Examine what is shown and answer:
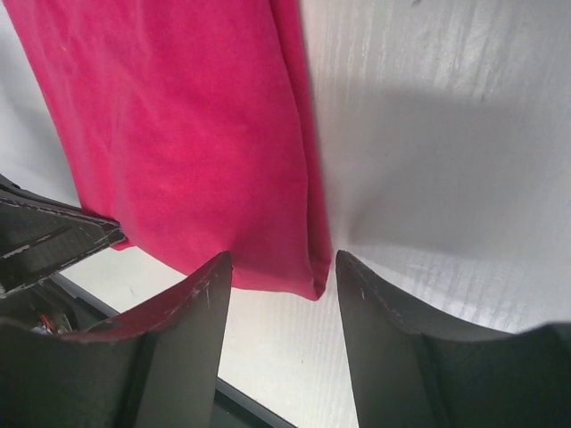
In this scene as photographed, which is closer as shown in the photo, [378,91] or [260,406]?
[378,91]

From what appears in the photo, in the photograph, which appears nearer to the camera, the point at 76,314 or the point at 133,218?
the point at 133,218

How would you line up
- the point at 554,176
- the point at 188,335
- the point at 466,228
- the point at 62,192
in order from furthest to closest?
the point at 62,192, the point at 466,228, the point at 554,176, the point at 188,335

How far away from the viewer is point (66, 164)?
274 millimetres

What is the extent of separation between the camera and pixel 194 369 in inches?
3.49

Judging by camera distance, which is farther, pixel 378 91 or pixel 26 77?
pixel 26 77

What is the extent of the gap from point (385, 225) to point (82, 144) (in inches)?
7.07

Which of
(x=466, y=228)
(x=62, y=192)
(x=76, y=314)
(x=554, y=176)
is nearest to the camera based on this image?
(x=554, y=176)

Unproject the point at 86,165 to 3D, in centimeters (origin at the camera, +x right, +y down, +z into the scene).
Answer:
(-12.3, -3.3, 21.4)

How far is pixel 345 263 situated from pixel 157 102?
0.103 m

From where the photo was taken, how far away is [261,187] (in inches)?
5.68

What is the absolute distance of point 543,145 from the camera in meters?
0.103

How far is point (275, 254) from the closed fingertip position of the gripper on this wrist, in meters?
0.006

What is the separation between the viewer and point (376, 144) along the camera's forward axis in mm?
131

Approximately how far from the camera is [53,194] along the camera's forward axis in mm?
314

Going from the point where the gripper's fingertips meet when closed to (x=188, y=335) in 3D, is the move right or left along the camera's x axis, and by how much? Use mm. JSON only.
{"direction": "left", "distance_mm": 22}

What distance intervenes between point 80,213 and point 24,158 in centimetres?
13.3

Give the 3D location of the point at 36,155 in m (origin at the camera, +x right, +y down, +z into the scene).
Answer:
(-0.218, -0.055, 0.300)

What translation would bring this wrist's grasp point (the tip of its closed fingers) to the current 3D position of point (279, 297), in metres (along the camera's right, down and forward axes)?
(-0.003, 0.027, 0.049)

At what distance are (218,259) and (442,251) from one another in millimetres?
87

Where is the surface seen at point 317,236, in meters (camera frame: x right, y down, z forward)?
(0.014, 0.008, 0.156)

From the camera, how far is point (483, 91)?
0.106 meters

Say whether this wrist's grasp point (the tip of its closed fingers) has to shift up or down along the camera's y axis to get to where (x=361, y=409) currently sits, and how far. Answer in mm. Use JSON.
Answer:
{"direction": "down", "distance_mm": 39}

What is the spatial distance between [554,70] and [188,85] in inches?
4.75

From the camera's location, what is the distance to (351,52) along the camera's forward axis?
0.401 ft

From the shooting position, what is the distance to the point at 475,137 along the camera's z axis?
11.2 cm

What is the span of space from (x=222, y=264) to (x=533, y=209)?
107 mm
